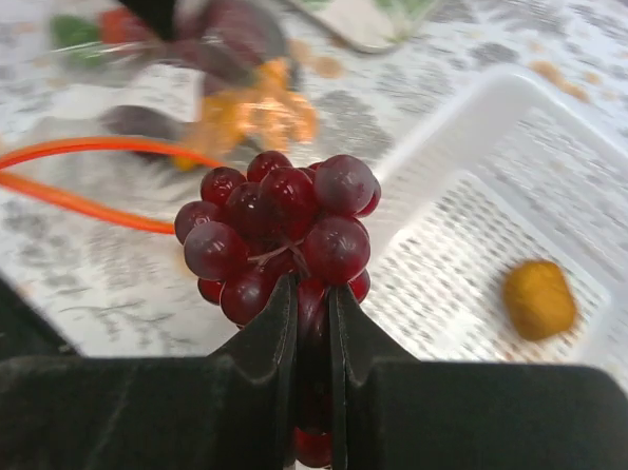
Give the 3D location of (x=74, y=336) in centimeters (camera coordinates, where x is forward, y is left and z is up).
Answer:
(32.5, 18.8, -8.0)

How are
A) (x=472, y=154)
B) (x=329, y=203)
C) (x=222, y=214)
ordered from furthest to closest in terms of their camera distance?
(x=472, y=154) → (x=222, y=214) → (x=329, y=203)

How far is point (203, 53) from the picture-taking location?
0.34 meters

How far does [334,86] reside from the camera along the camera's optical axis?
0.43 meters

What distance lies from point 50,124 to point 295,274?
0.35 meters

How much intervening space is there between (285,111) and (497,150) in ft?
0.64

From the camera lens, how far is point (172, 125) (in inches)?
11.99

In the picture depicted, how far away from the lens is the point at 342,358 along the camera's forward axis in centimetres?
7.7

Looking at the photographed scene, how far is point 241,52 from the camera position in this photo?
0.34 metres

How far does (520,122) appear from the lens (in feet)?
1.12

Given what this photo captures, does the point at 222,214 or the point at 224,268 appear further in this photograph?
the point at 222,214

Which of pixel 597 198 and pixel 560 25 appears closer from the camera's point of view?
pixel 597 198

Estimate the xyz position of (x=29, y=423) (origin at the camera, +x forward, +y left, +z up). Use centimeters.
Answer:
(3.1, 2.1, -1.4)

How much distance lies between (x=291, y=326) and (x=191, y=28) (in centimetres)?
33.1

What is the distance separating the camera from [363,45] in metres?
0.44

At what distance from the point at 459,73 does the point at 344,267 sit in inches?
15.81

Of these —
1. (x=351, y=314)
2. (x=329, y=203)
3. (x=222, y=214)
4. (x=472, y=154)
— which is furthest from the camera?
(x=472, y=154)

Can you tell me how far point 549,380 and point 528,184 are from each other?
390mm

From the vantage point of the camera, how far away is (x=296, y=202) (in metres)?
0.15

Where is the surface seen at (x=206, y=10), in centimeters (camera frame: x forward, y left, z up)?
(34.5, 9.0, 18.9)

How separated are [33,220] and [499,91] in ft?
1.32

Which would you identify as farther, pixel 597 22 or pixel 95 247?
pixel 597 22

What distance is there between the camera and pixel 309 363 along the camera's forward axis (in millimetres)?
113
